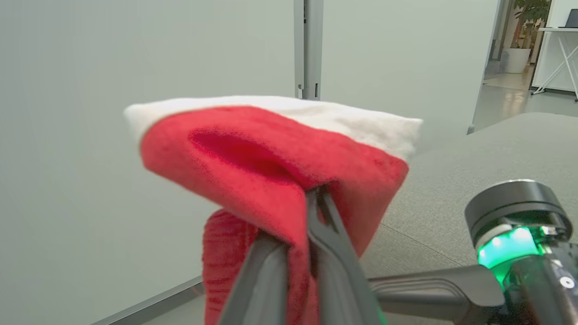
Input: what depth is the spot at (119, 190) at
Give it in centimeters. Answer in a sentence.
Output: The spot at (119, 190) has a depth from the camera of 62 centimetres.
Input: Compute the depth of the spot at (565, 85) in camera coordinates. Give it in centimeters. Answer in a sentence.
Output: The estimated depth of the spot at (565, 85) from the camera is 300 centimetres.
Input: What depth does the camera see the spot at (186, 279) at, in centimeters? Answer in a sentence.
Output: The spot at (186, 279) lies at roughly 77 centimetres from the camera.
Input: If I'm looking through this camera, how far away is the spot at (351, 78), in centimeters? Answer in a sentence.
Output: The scene depth at the spot at (351, 78) is 88 centimetres.
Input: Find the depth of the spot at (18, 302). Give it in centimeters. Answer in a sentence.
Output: The spot at (18, 302) is at a depth of 55 centimetres.
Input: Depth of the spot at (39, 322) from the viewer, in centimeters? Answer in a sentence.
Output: The camera is separated from the spot at (39, 322) by 58 centimetres.
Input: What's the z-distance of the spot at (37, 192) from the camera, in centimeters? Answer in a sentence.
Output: The distance from the camera to the spot at (37, 192) is 53 centimetres.
